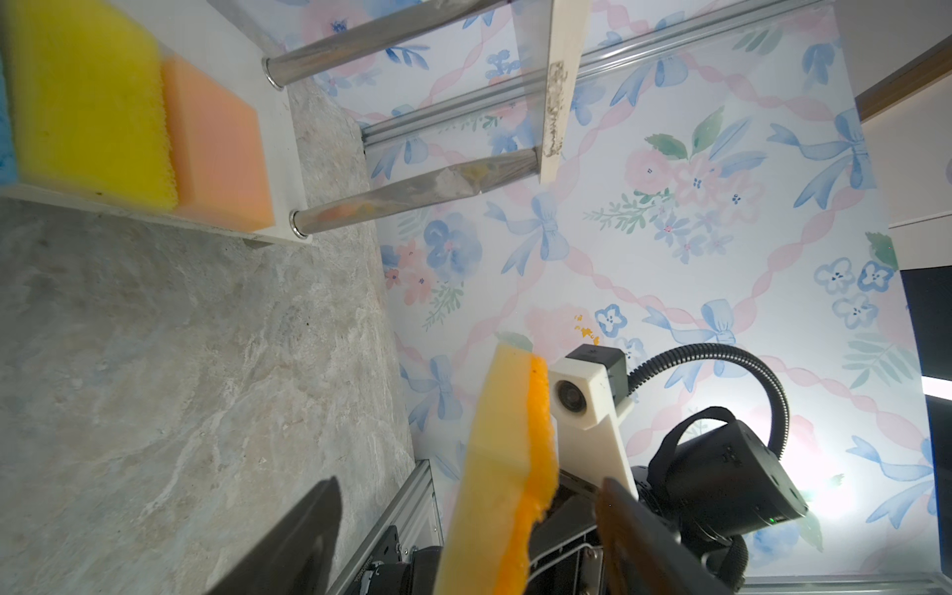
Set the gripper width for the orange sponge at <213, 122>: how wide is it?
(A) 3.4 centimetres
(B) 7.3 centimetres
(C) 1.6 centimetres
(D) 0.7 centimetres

(B)

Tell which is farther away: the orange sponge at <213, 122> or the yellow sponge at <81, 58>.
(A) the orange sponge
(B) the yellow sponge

(A)

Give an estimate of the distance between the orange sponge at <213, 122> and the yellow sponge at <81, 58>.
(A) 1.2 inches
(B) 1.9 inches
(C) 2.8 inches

(C)

